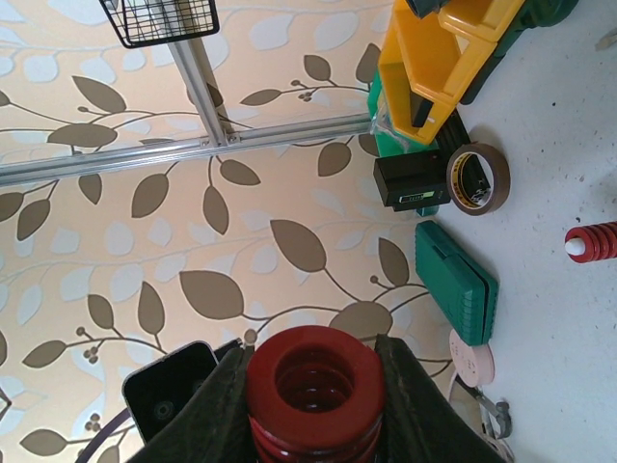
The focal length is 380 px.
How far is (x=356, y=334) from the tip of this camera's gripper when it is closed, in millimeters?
695

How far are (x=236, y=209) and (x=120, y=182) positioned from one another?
267 millimetres

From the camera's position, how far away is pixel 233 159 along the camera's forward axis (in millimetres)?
844

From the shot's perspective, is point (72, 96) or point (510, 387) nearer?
point (510, 387)

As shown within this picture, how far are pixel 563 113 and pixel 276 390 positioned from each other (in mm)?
430

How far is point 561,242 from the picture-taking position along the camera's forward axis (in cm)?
40.7

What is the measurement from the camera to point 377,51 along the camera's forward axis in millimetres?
660

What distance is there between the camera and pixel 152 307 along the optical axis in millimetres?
761

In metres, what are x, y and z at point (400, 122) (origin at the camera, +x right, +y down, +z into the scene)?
(0.163, -0.184, 0.644)

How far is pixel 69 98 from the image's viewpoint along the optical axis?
64.6 cm

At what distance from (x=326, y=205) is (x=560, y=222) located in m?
0.481

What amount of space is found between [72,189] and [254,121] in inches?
16.90

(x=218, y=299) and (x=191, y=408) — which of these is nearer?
(x=191, y=408)

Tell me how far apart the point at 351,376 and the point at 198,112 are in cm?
71.2

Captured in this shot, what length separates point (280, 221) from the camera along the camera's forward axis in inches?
31.93

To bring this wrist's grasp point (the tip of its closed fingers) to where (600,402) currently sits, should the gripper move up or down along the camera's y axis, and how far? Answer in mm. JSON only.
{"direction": "down", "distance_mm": 148}

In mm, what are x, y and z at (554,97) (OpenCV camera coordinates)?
(258, -136, 383)

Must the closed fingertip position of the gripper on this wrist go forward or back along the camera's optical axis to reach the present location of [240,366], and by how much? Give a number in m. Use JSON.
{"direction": "back", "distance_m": 0.019}

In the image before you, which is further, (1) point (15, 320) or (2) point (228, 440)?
(1) point (15, 320)

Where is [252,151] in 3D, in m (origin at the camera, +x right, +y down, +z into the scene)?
(-0.122, -0.177, 0.850)

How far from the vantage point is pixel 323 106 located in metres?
0.793

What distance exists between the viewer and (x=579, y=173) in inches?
14.49

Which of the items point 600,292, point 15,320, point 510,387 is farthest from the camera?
point 15,320

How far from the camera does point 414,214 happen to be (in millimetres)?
820

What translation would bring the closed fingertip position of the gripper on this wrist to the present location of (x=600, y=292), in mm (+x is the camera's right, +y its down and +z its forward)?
(290, 29, 271)

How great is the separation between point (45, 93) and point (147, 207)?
10.99 inches

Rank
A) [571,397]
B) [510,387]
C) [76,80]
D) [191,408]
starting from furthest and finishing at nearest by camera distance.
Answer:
[76,80], [510,387], [571,397], [191,408]
